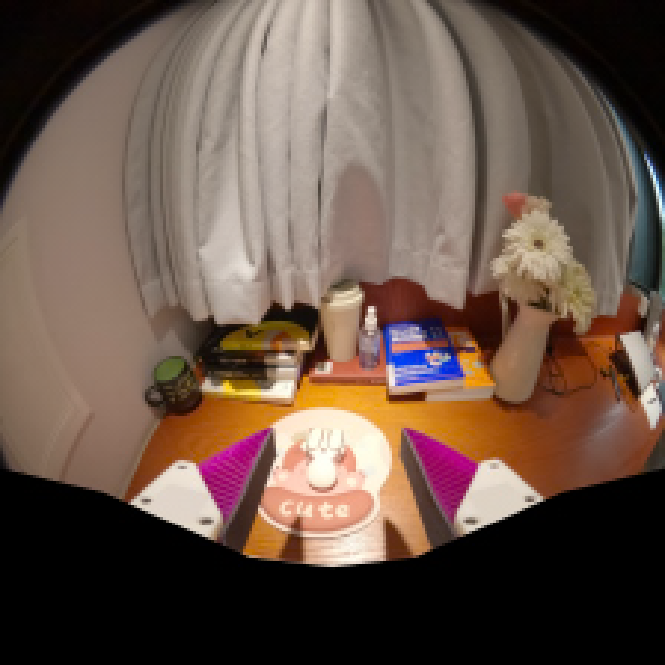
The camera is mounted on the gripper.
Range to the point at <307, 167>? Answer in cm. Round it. 31 centimetres.
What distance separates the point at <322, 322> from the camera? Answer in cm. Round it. 51 centimetres.
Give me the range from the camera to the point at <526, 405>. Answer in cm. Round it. 42 centimetres.
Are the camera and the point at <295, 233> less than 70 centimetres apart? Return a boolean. True
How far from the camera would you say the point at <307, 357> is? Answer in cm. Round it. 60 centimetres.
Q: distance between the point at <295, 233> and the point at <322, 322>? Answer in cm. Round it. 20 centimetres.
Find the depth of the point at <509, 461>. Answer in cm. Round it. 33 centimetres.
